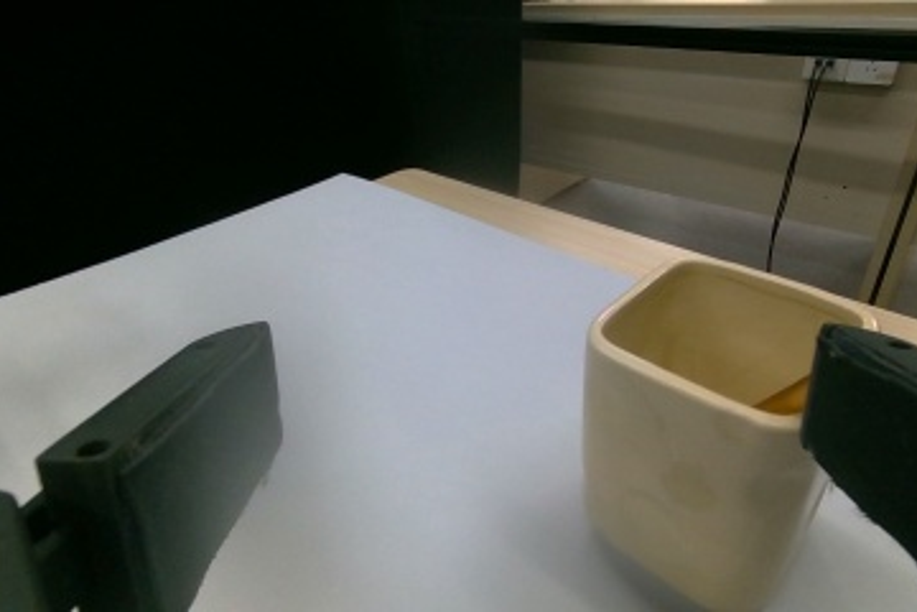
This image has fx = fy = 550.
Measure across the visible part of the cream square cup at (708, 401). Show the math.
Physical size ≈ 12.9 cm
Endpoints: (653, 574), (750, 271)
Size in pixels = √((750 - 653)² + (574 - 271)²) = 318 px
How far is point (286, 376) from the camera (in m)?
0.366
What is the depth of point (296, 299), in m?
0.447
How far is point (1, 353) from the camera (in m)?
0.415
